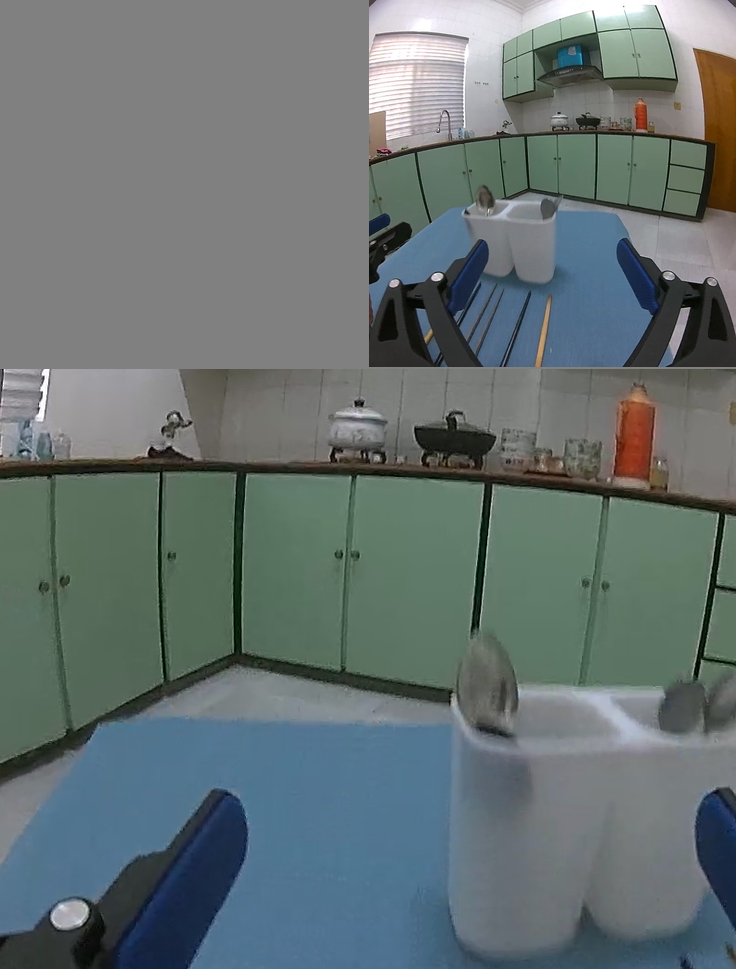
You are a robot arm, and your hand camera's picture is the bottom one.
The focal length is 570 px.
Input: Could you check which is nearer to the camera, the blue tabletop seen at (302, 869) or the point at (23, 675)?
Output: The blue tabletop seen at (302, 869).
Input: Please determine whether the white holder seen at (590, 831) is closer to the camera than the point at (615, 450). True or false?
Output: True.
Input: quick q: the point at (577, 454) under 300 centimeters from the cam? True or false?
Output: True.
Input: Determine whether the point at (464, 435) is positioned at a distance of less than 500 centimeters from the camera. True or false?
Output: True.
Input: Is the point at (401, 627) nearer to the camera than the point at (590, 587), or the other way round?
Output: The point at (590, 587).
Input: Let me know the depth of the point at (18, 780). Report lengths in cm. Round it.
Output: 130 centimeters.
